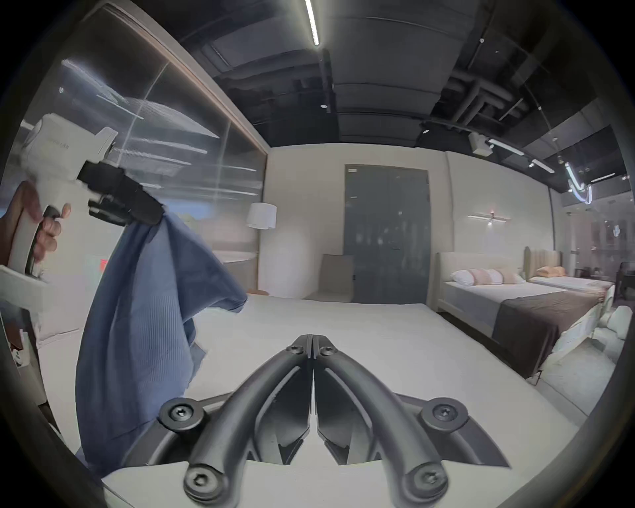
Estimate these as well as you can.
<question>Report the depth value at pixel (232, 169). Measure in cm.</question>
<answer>214</answer>
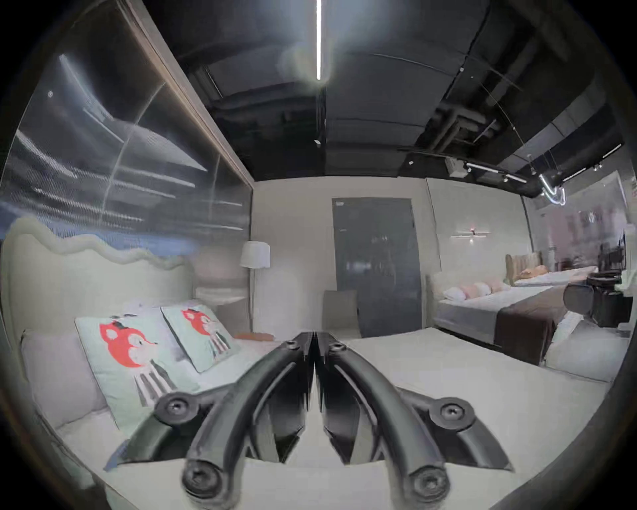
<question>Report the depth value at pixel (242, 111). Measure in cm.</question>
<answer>228</answer>
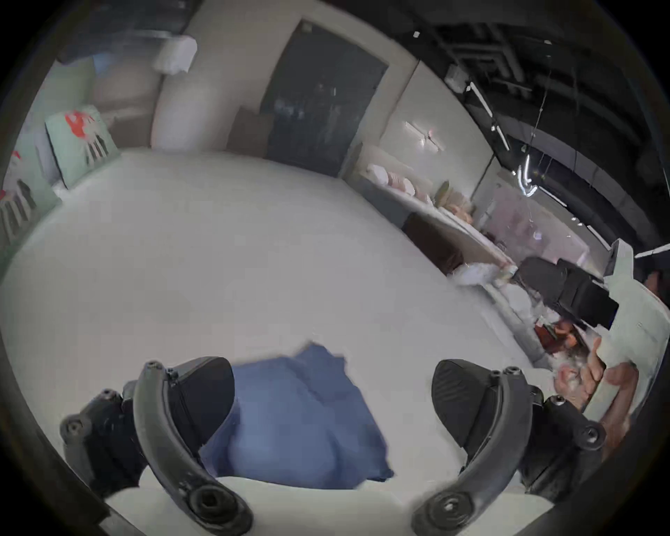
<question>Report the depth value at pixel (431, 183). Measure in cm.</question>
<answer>351</answer>
